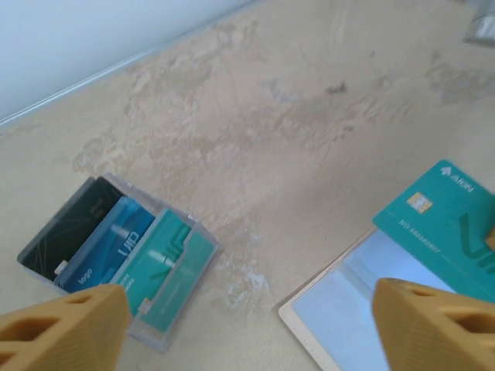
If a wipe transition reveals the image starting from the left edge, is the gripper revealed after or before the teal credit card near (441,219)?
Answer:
before
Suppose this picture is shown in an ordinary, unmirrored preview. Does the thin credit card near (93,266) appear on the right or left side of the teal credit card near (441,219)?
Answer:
left
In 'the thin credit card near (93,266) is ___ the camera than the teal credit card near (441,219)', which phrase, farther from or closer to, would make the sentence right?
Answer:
farther from
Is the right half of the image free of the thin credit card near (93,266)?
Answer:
yes
